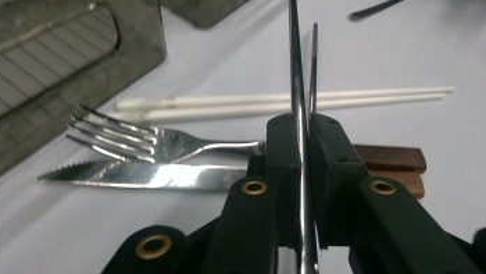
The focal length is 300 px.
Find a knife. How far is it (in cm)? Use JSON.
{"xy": [118, 174], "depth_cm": 15.9}
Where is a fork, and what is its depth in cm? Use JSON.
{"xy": [129, 142], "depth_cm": 17.1}
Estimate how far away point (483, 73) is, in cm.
26.5
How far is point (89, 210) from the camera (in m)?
0.149
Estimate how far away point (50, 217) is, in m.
0.145
